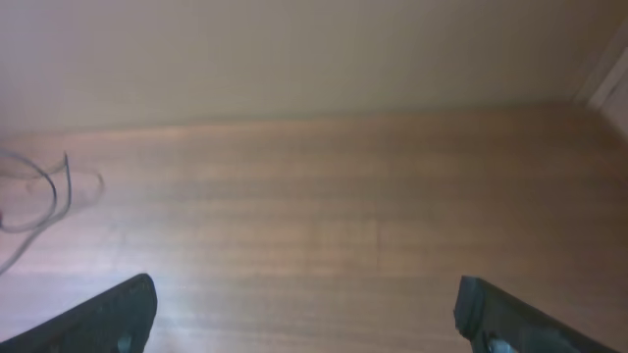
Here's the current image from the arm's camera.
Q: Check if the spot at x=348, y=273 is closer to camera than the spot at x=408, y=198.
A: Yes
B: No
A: A
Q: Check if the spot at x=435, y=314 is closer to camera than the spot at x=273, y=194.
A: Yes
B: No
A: A
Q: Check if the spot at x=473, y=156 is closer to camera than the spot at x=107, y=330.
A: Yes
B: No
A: B
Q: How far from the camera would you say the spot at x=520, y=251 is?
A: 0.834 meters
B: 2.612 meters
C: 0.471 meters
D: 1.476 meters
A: C
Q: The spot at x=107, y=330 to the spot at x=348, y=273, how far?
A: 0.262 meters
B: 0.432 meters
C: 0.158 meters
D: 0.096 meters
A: B
